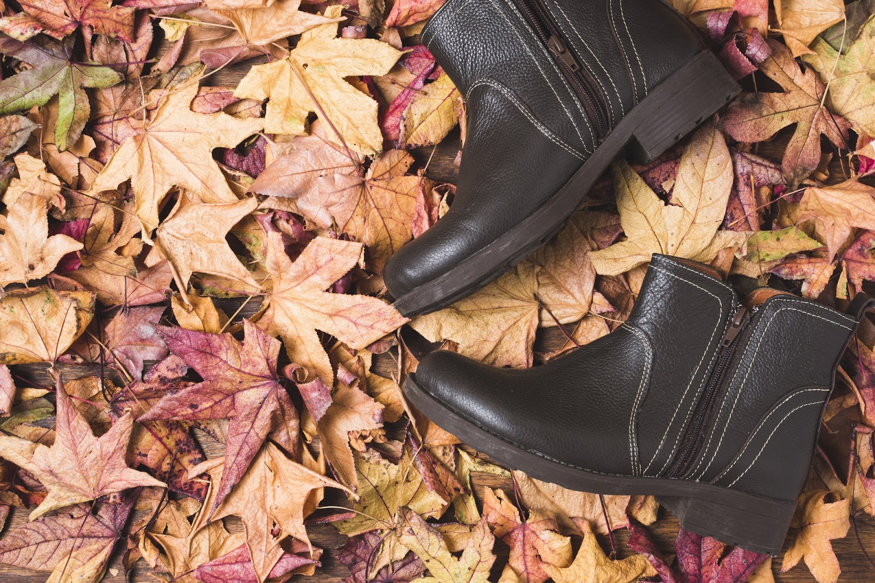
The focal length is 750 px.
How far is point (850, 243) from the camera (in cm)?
52.9
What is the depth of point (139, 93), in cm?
57.7
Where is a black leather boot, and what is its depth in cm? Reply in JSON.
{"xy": [667, 403], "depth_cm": 49.3}
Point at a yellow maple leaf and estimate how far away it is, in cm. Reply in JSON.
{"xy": [175, 156], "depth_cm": 55.3}
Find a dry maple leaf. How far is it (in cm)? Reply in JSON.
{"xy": [229, 393], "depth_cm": 53.8}
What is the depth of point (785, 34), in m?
0.525
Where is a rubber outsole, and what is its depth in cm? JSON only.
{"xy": [671, 492], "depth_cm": 50.4}
